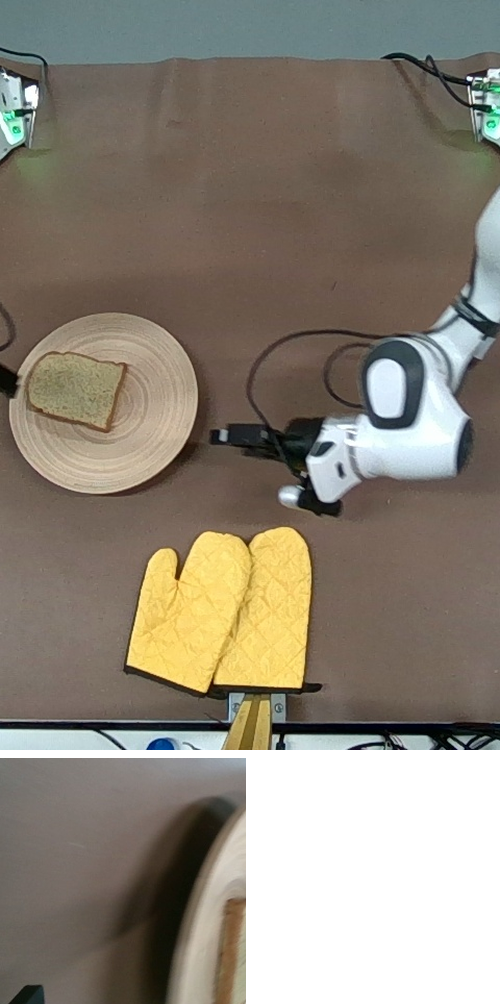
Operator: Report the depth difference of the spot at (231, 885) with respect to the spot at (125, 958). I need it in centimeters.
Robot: 5.2 cm.
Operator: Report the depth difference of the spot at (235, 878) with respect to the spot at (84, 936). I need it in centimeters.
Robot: 8.8 cm.
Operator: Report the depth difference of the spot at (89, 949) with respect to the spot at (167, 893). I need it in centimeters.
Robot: -5.6 cm.
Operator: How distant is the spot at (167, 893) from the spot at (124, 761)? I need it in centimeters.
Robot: 10.7 cm.
